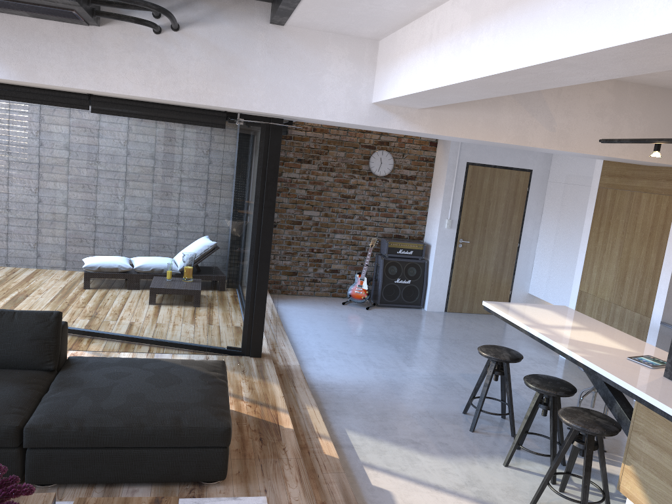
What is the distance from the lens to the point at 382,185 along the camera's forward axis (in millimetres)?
8232

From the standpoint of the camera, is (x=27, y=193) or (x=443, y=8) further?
(x=27, y=193)

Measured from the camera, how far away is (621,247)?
5.97 metres

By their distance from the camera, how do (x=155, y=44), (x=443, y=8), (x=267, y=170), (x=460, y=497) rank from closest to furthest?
(x=443, y=8), (x=460, y=497), (x=155, y=44), (x=267, y=170)

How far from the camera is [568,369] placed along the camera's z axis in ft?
21.0

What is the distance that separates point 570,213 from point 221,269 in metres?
4.95

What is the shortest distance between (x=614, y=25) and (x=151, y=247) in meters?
4.10

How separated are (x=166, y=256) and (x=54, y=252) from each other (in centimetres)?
101

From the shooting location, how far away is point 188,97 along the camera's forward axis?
4077mm

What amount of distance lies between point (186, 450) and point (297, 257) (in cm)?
525

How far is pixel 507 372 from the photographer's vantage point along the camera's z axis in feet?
15.0

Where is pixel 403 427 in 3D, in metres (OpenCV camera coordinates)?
(0.53, 1.29, 4.52)

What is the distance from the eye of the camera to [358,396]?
5019 millimetres

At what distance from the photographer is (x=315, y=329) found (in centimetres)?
678

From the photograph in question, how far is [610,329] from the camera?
4.57 m

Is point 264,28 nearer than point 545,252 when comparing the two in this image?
Yes

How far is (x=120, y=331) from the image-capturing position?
17.0 feet

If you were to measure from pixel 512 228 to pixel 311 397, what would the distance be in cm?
480

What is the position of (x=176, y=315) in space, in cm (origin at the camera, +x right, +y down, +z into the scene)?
(-140, 48, 511)

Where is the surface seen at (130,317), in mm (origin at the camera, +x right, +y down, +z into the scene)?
(-1815, 499, 5151)

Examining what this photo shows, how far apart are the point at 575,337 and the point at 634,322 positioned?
1.92 m

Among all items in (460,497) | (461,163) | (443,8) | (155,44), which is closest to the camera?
(443,8)

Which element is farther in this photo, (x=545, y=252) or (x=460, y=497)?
(x=545, y=252)
